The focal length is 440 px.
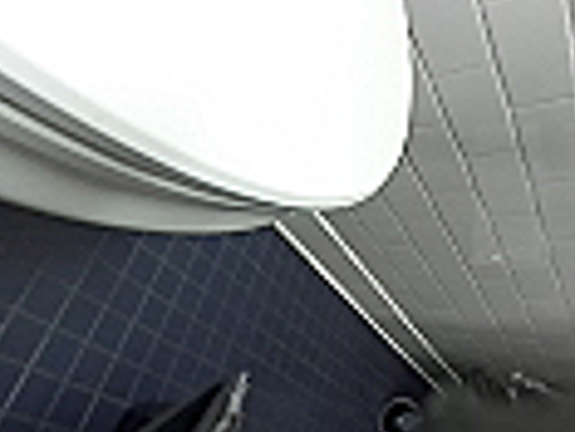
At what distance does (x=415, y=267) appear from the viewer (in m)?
0.90

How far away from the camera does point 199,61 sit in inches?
6.84

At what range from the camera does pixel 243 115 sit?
0.621 feet

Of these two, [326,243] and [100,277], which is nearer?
[100,277]

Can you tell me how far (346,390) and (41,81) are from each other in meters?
1.07

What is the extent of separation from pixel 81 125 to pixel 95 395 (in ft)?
1.80

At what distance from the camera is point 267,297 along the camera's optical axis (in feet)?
2.89

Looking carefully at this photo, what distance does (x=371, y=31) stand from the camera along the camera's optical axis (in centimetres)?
29.3

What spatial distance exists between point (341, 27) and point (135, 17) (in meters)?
0.14

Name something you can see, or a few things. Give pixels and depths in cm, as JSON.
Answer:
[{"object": "dark blue tiled floor", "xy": [46, 331], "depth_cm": 54.7}]

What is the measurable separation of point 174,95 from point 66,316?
50.3 cm

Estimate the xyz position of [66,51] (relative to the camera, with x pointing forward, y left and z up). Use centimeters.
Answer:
(13.3, 6.5, 4.9)

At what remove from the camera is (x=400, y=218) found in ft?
2.58

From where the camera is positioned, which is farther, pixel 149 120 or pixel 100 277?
pixel 100 277

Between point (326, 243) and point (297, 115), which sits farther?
point (326, 243)

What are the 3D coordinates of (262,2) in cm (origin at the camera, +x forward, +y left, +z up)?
(20.8, 1.1, 10.0)

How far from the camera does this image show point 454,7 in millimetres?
466

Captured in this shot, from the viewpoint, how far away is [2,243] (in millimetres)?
523
